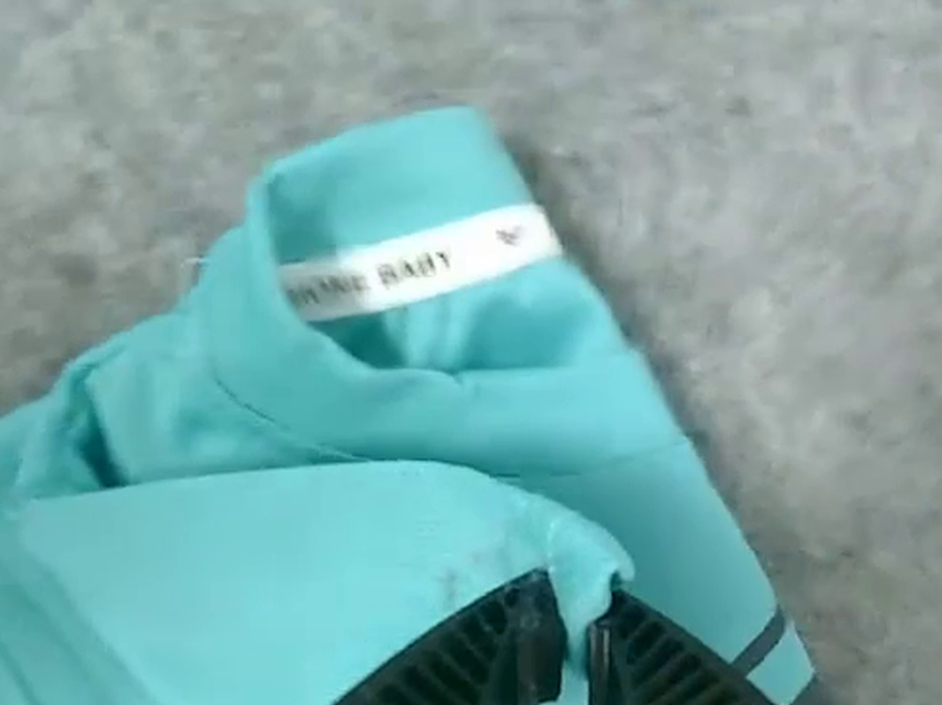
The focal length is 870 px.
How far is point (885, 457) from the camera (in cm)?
19.0
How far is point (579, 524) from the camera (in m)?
0.144
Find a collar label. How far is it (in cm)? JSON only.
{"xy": [411, 260], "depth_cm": 15.6}
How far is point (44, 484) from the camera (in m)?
0.156
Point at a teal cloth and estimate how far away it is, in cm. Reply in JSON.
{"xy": [346, 555], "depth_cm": 15.4}
